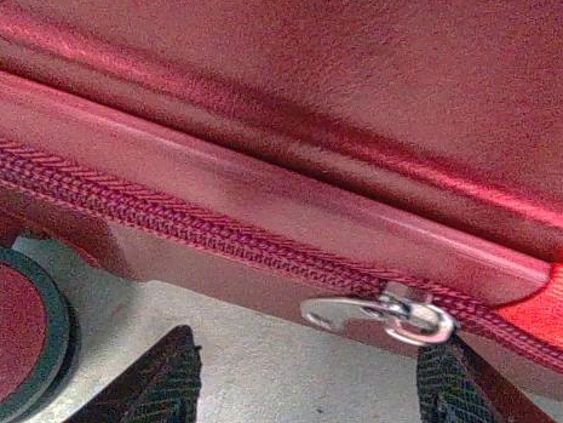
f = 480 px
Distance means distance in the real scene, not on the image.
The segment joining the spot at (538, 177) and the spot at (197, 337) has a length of 6in.
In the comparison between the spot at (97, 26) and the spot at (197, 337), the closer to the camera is the spot at (97, 26).
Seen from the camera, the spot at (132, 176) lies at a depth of 3in.
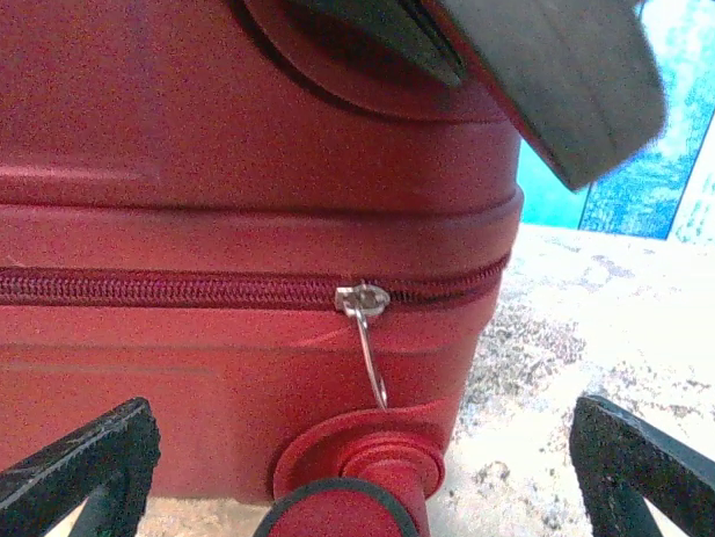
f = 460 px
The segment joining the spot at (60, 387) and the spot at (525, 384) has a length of 10in.
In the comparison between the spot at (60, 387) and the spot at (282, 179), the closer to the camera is the spot at (282, 179).
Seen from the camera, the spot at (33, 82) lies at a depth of 4in.
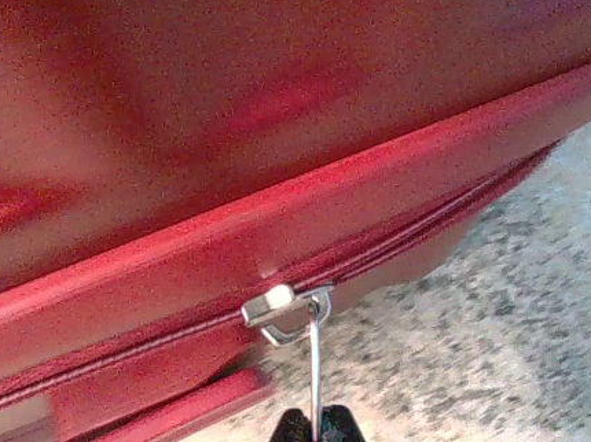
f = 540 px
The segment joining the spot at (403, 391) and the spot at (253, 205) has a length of 5in.
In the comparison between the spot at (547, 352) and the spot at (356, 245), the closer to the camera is the spot at (356, 245).
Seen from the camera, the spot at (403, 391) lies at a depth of 8in.
